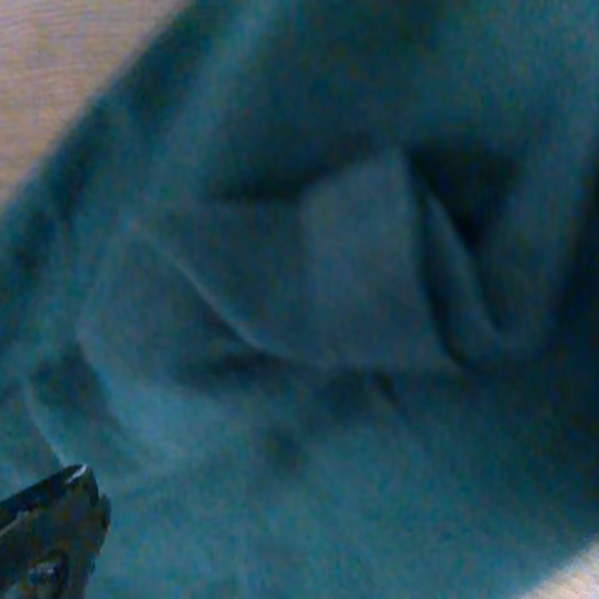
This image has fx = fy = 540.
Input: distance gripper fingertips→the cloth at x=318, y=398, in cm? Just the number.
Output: 5.2
